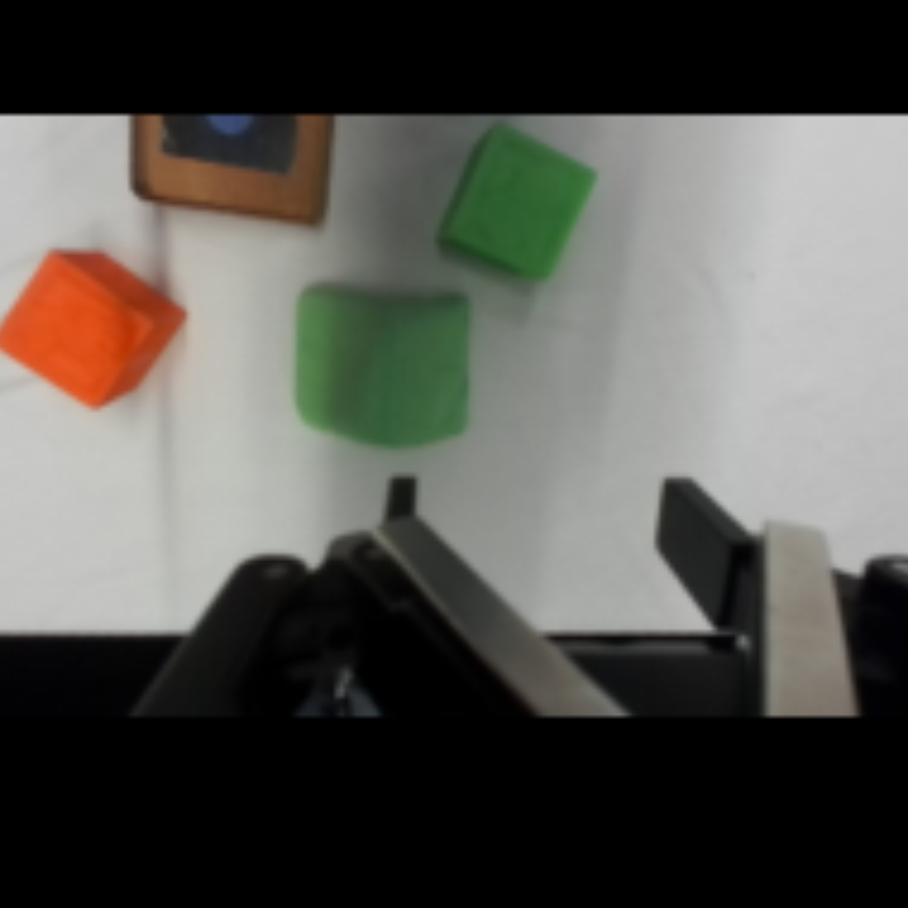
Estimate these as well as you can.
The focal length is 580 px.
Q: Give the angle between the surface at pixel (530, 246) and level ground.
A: approx. 1 degree
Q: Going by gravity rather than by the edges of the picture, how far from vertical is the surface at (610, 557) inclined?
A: approx. 90 degrees
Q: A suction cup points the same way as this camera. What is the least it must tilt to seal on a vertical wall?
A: approx. 70 degrees
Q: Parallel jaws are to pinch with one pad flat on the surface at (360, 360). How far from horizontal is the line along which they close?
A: approx. 65 degrees
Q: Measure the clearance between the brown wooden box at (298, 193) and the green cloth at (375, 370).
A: approx. 3.4 cm
